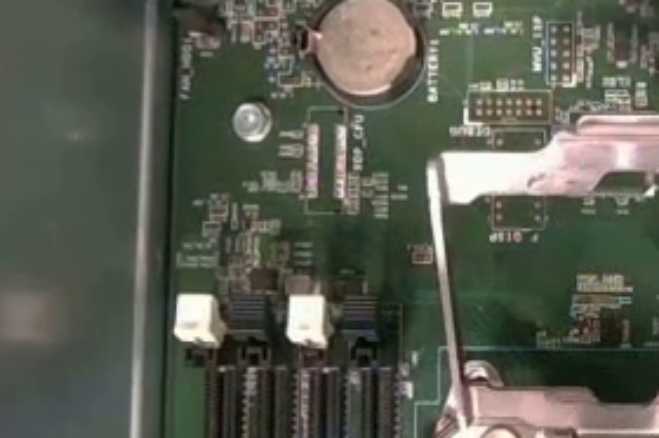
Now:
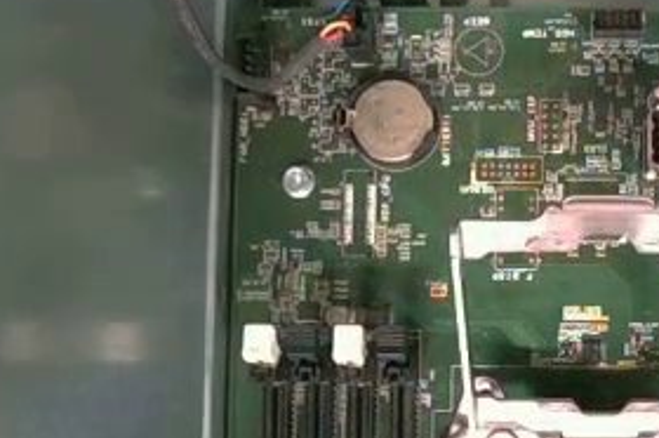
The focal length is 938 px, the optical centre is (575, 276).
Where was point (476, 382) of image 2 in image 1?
[468, 367]
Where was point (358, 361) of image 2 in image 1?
[320, 339]
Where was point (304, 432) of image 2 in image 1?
[257, 429]
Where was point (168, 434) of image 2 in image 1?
[77, 431]
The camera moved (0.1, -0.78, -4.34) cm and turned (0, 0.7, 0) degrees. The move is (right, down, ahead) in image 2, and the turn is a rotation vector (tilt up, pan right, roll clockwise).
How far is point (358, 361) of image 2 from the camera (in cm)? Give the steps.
In image 1: (320, 339)
Lens distortion: small
With the camera's turn undone = (320, 339) rotated by (0, -0.7, 0) degrees = (308, 339)
Parallax in x = 308 - 358 = -50 px
Pixels from centre = 308 - 575 = -267 px
Depth = (focal length × move right - pixels from centre × move ahead) / parallax = (938 × 0.1 - (-267) × (-4.34)) / (-50) = (93.8 - 1158.78) / (-50) = -1064.98 / (-50) = 21.3 cm
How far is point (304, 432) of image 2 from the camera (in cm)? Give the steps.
In image 1: (257, 429)
Lens distortion: small
With the camera's turn undone = (257, 429) rotated by (0, -0.7, 0) degrees = (244, 430)
Parallax in x = 244 - 304 = -60 px
Pixels from centre = 244 - 575 = -331 px
Depth = (focal length × move right - pixels from centre × move ahead) / parallax = (938 × 0.1 - (-331) × (-4.34)) / (-60) = (93.8 - 1436.54) / (-60) = -1342.74 / (-60) = 22.4 cm
